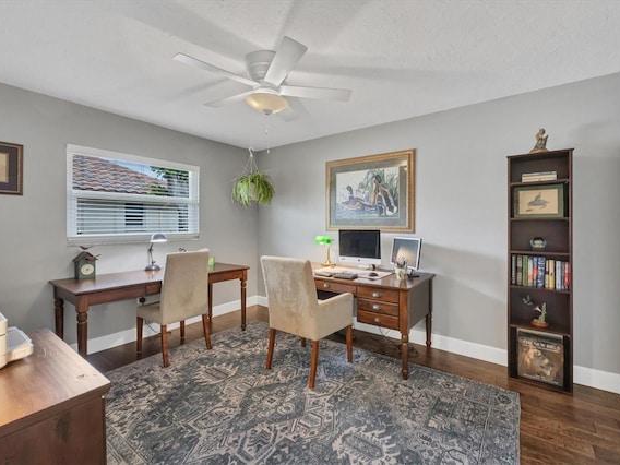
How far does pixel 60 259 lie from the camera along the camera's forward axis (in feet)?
9.47

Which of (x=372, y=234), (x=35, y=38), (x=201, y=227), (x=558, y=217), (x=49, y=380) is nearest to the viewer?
(x=49, y=380)

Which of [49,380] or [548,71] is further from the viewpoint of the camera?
[548,71]

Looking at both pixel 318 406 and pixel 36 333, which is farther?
pixel 318 406

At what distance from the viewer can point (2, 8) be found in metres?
1.65

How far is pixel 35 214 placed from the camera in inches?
108

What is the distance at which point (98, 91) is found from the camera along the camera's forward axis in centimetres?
263

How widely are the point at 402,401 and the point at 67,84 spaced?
346cm

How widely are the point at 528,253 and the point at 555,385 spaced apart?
0.99 m

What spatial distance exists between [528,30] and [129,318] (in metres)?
4.05

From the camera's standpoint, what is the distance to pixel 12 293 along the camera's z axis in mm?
2623

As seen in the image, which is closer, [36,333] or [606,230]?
[36,333]

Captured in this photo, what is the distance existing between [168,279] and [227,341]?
0.95 meters

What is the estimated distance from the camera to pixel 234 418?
6.52ft

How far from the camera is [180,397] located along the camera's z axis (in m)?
2.23

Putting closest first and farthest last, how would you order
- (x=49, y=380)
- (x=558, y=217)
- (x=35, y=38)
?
(x=49, y=380) → (x=35, y=38) → (x=558, y=217)

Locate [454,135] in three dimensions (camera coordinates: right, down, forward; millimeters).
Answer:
(1370, -913, 2916)

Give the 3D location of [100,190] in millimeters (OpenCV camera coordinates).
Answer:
(-2060, -415, 3163)

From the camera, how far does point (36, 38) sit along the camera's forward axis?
1908 millimetres

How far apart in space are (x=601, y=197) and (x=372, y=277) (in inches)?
72.1

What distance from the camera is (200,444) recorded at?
1768 millimetres

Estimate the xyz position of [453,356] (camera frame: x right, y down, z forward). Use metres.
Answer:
(1.33, 1.14, 2.85)

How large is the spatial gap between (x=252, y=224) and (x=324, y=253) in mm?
1291
